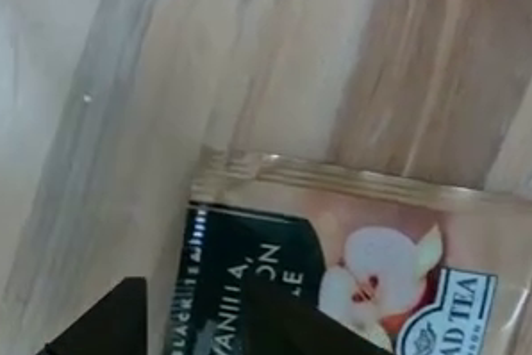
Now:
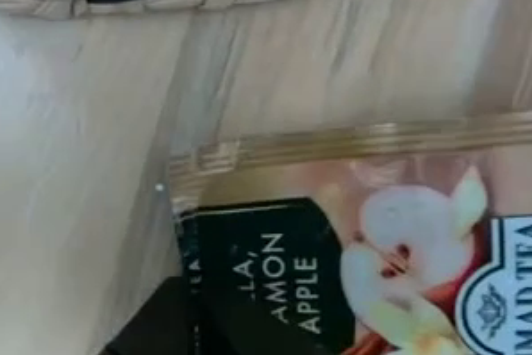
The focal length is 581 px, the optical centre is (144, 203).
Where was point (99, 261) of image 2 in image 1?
[31, 169]
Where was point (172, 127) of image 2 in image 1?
[100, 45]
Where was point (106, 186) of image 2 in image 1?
[39, 98]
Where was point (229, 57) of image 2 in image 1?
out of view
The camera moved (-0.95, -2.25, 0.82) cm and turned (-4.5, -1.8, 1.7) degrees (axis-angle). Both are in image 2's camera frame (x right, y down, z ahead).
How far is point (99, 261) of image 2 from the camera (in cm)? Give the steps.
In image 1: (31, 169)
Lens distortion: small
With the camera's turn undone = (31, 169) rotated by (4.5, 1.8, -1.7) degrees = (47, 126)
Disparity in y = 126 − 261 = -135 px
Pixels from centre = 126 − 203 = -77 px
Depth = (focal length × move down − pixels from centre × move ahead) / disparity = (581 × (-2.25) − (-77) × 0.82) / (-135) = (-1307.25 − (-63.14)) / (-135) = -1244.11 / (-135) = 9.2 cm
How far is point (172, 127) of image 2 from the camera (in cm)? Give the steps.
In image 1: (100, 45)
Lens distortion: small
With the camera's turn undone = (100, 45) rotated by (4.5, 1.8, -1.7) degrees = (112, -4)
Disparity in y = -4 − 127 = -131 px
Pixels from centre = -4 − 203 = -207 px
Depth = (focal length × move down − pixels from centre × move ahead) / disparity = (581 × (-2.25) − (-207) × 0.82) / (-131) = (-1307.25 − (-169.74)) / (-131) = -1137.51 / (-131) = 8.7 cm
